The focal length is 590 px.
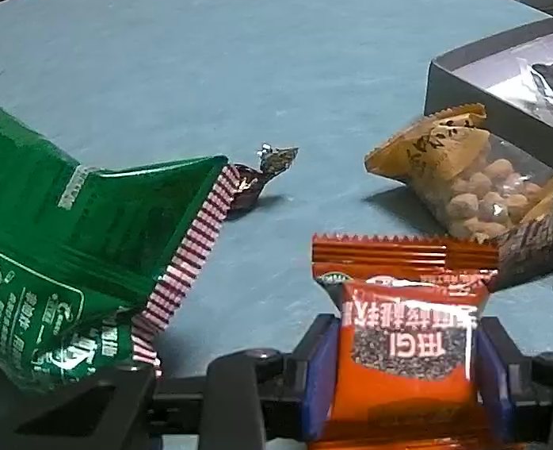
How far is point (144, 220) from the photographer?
0.637 feet

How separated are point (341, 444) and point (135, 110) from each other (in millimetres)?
311

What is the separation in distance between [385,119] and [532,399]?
29.8 cm

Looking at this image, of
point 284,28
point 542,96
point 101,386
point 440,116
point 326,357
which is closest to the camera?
point 101,386

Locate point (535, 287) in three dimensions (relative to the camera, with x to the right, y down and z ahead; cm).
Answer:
(11.9, 3.1, 25.5)

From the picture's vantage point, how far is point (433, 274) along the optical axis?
0.484ft

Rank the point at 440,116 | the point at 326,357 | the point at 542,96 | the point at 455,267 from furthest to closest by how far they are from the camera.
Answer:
1. the point at 542,96
2. the point at 440,116
3. the point at 455,267
4. the point at 326,357

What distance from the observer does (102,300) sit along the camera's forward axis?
0.616 feet

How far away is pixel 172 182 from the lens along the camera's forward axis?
7.83 inches

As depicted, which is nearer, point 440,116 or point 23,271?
point 23,271

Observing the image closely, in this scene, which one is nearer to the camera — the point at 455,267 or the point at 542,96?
the point at 455,267

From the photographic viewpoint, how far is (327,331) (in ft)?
0.422

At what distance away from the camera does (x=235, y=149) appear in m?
0.349

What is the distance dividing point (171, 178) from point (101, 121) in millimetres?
207

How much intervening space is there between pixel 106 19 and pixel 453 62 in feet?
1.098

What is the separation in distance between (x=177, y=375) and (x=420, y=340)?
0.125 m

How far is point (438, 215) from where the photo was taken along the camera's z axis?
0.277 metres

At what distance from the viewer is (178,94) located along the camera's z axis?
1.326ft

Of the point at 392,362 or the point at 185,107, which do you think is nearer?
the point at 392,362

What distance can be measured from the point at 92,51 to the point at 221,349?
0.331m

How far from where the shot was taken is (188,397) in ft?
0.320

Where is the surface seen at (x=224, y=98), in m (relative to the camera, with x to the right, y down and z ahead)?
(-0.037, -0.086, 0.398)

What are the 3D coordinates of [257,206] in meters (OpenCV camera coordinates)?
(-0.010, -0.009, 0.307)
